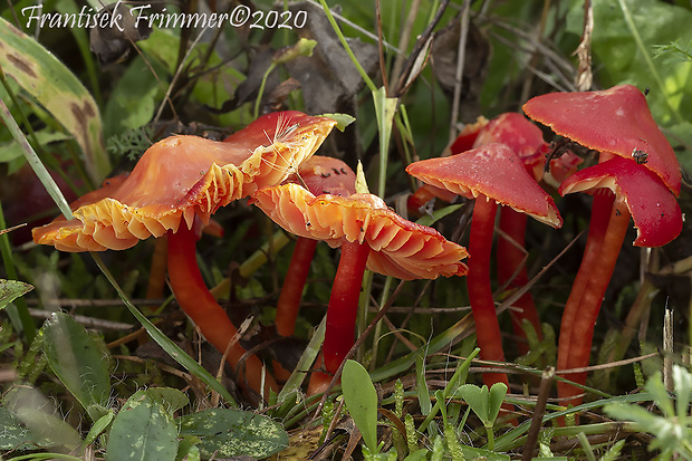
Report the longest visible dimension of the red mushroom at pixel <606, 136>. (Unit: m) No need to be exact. About 0.04 m.
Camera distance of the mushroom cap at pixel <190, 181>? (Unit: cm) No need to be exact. About 12 cm.
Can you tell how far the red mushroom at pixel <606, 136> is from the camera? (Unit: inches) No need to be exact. About 5 in.
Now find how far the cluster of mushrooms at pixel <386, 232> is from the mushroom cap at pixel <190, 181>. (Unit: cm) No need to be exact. About 3 cm.
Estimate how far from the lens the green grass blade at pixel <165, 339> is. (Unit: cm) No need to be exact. About 13 cm.
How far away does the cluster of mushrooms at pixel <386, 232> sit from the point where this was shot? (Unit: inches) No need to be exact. About 5 in.
